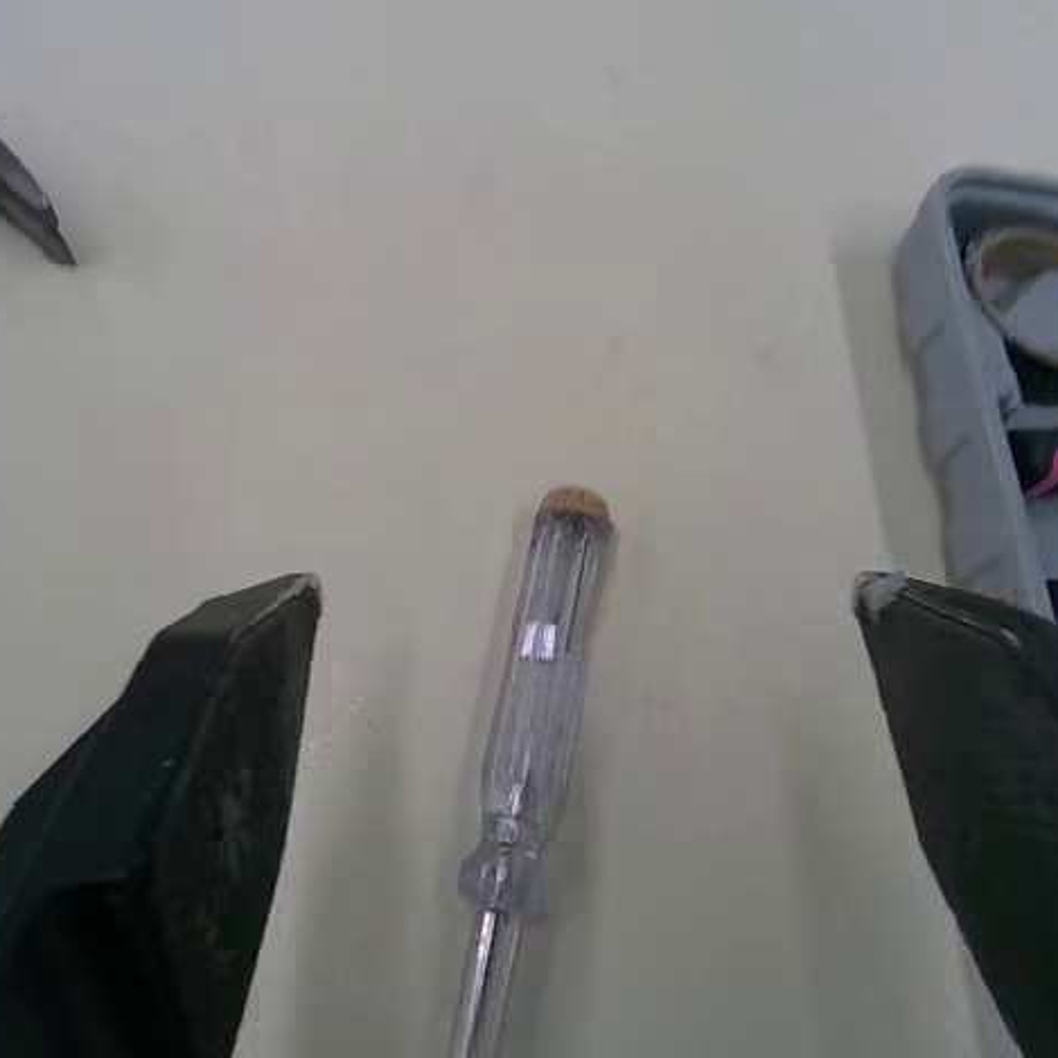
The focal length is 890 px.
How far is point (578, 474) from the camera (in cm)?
16.3
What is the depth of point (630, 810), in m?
0.140
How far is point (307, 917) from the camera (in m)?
0.127
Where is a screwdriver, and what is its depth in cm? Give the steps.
Location: (569, 551)
Edge pixels: (483, 765), (567, 783)
Size in pixels = √((567 - 483)² + (783 - 765)²) = 86 px
True size ≈ 1.4 cm
Distance = focal length × true size / size in pixels = 890 × 1.4 / 86 = 14.5 cm
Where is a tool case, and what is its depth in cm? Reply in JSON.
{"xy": [1011, 540], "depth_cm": 14.5}
